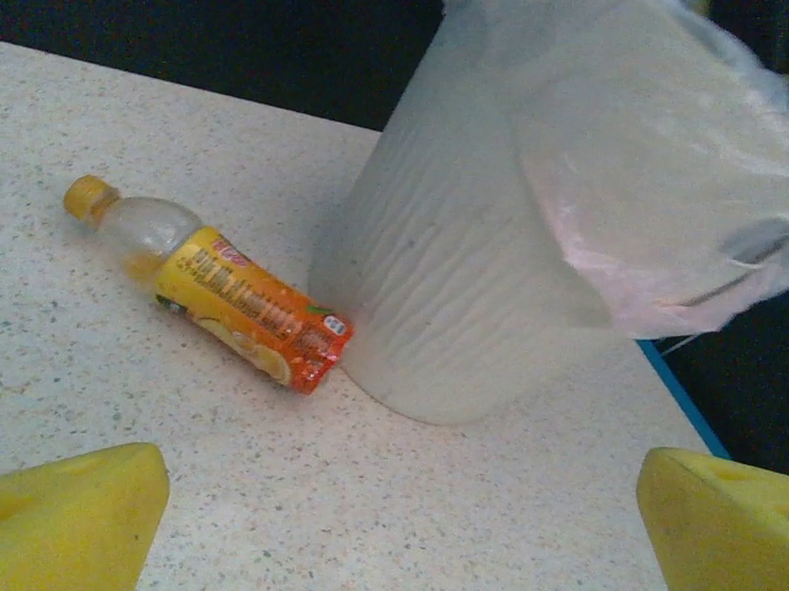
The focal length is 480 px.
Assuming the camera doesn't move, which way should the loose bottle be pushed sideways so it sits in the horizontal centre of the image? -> Right.
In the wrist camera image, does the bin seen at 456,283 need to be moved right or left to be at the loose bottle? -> Left.
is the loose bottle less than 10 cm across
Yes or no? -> Yes.
